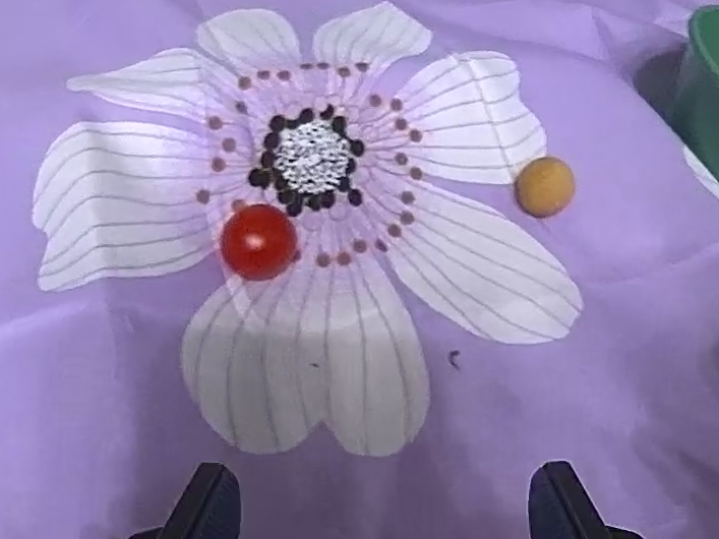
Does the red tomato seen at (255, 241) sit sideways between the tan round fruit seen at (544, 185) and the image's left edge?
yes
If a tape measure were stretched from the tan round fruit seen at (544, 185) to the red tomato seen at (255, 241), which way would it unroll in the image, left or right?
left
